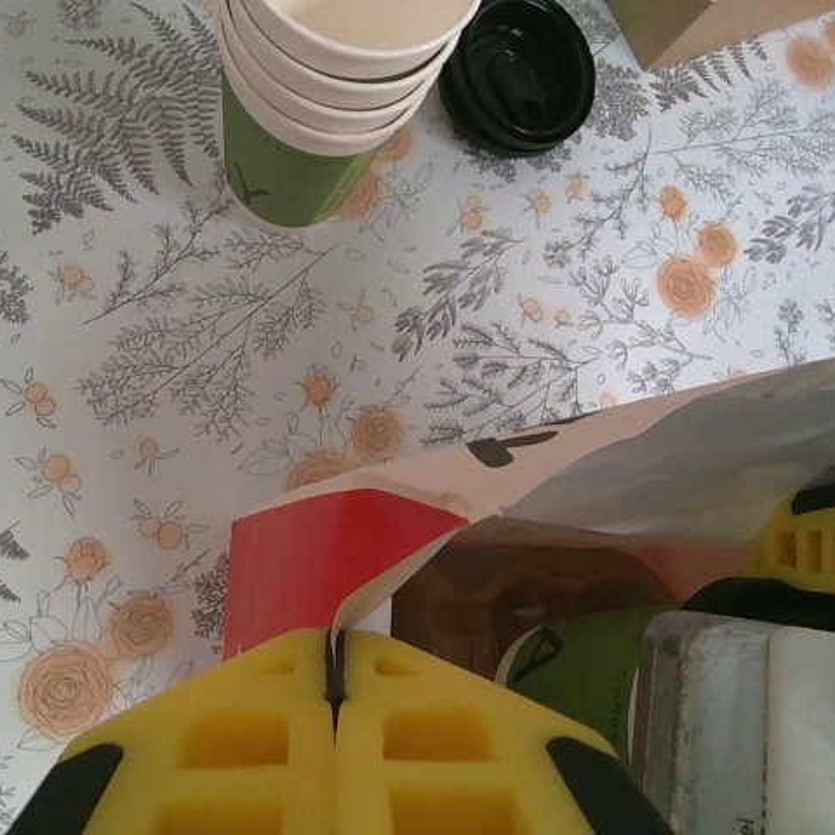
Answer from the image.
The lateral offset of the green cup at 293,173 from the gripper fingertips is 15 millimeters to the left.
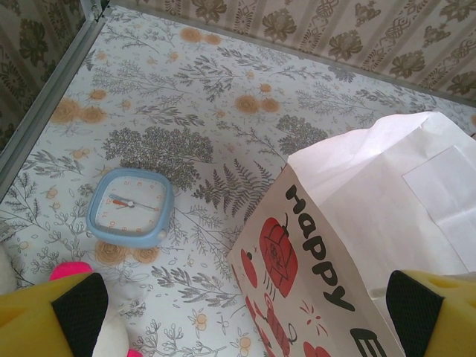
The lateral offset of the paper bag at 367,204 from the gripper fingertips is 91 millimeters to the right.
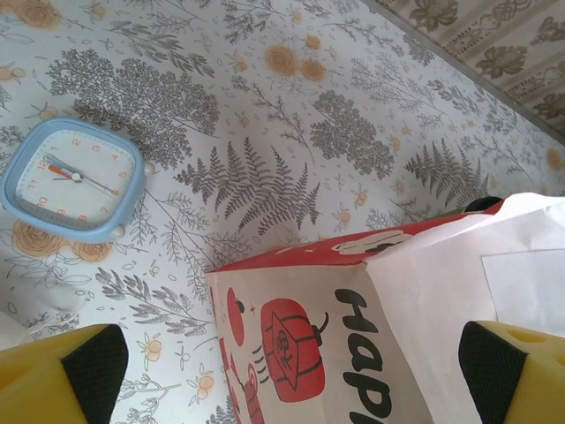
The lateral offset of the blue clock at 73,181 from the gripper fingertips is 172 millimeters to the left.
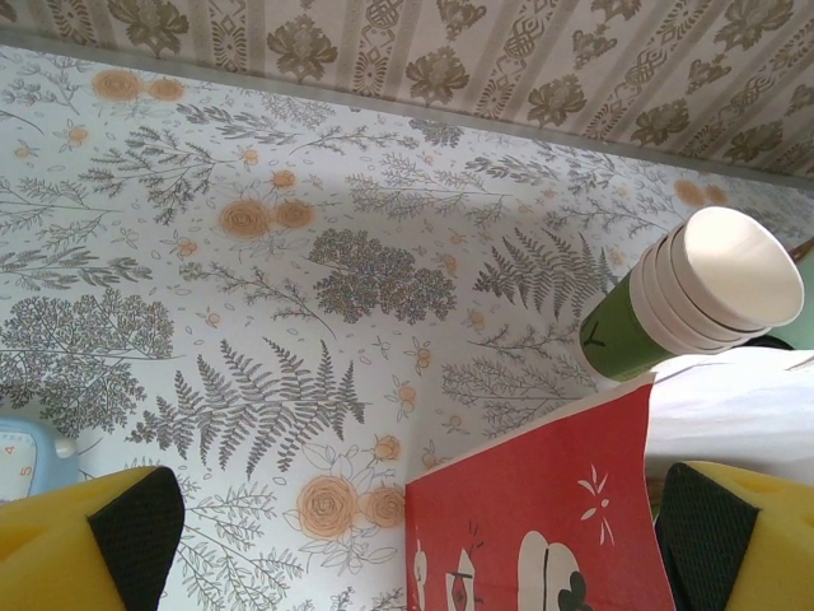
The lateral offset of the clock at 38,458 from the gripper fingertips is 204 millimeters to the left.
